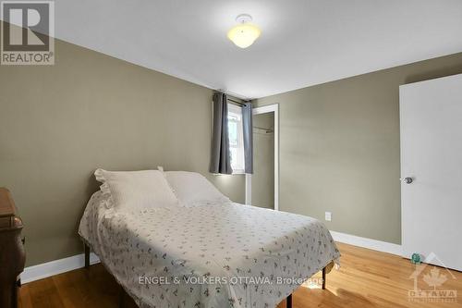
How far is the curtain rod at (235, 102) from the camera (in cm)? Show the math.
Opposite edges: (227, 100), (244, 102)
Actual span ≈ 30.0 cm
Apparent span = √((244 - 227)² + (102 - 100)²) = 17 px
Focal length ≈ 230 px
Depth = focal length · actual span / apparent span = 230 · 30.0 / 17 = 405.9 cm
